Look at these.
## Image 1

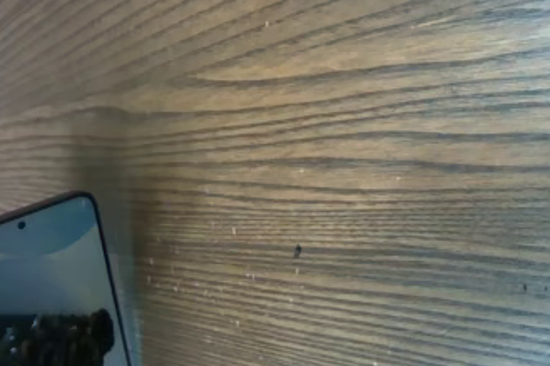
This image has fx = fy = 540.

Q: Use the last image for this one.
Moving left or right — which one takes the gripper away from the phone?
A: right
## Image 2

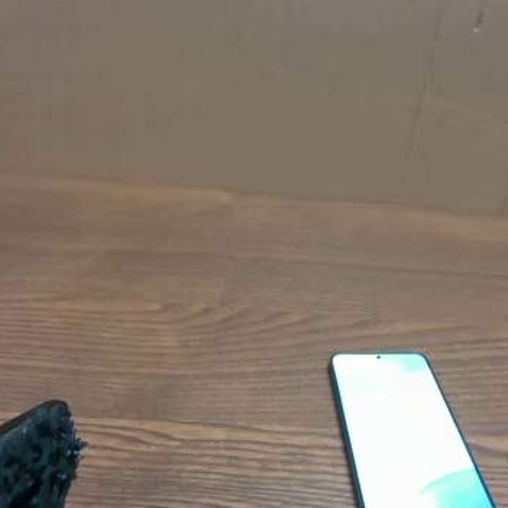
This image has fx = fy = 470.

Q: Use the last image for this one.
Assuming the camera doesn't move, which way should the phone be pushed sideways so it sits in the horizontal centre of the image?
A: left
